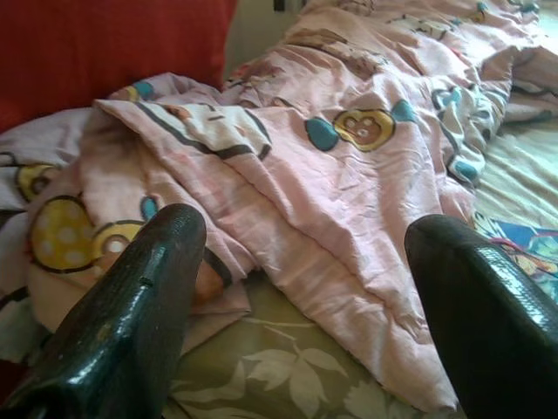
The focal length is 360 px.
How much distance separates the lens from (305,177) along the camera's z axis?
1.280 ft

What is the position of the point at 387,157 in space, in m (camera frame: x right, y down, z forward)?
(0.132, -0.066, 0.441)

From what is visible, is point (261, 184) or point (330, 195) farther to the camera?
point (330, 195)

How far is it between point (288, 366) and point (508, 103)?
566 mm

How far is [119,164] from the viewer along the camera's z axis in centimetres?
33.8

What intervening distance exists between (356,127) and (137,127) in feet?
0.93

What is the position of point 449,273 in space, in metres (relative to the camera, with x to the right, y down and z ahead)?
(0.037, 0.014, 0.078)

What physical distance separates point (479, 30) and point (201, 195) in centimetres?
100.5

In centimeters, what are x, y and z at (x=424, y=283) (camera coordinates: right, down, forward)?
(3.7, 1.9, 9.1)

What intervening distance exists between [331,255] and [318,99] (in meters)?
0.36

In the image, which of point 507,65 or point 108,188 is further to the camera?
point 507,65

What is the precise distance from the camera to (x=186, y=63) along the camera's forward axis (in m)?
0.66

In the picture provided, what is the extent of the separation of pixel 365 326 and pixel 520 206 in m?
0.29

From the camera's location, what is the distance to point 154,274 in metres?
0.07

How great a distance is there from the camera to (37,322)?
343 mm

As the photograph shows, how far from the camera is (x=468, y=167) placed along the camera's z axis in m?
0.47

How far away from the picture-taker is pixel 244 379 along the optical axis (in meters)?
0.33

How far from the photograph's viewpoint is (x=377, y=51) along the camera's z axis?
82.1 centimetres

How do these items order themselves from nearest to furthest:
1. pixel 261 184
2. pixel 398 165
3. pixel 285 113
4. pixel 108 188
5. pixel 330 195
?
pixel 108 188
pixel 261 184
pixel 330 195
pixel 398 165
pixel 285 113

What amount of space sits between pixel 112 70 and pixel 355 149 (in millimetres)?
363

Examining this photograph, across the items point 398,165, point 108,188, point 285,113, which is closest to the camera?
point 108,188

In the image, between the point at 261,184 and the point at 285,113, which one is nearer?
the point at 261,184

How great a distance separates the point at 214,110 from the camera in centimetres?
39.7
